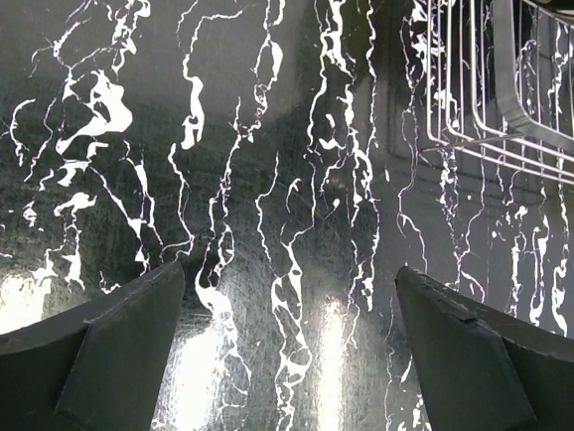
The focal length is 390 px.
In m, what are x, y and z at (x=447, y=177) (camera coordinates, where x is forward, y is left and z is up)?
(0.367, -0.153, 0.036)

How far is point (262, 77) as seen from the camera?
0.971 ft

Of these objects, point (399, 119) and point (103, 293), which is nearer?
point (103, 293)

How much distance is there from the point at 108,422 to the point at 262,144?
22.4 centimetres

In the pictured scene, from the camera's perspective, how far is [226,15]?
290 mm

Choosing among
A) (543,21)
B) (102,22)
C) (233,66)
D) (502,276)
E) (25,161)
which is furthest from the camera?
(543,21)

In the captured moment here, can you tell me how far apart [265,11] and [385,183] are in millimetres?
168

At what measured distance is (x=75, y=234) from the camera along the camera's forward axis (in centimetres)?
23.0

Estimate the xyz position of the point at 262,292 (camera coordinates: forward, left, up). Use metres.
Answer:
(0.274, 0.017, -0.055)

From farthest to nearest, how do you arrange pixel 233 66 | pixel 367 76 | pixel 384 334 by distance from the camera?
1. pixel 367 76
2. pixel 384 334
3. pixel 233 66

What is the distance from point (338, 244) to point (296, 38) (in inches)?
6.65

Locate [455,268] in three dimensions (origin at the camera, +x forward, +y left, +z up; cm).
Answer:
(35.6, -15.7, -5.0)

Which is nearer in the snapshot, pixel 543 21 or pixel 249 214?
pixel 249 214

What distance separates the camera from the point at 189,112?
0.880 feet

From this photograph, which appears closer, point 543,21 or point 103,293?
point 103,293

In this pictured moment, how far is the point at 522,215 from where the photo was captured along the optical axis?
0.409m

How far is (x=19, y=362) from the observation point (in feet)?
0.203

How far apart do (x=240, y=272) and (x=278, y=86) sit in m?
0.145

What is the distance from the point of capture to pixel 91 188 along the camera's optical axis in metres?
0.236

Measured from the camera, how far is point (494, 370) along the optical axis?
0.251ft

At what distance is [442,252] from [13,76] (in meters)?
0.345

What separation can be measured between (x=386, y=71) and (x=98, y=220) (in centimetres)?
27.0

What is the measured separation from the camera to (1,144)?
0.721 ft
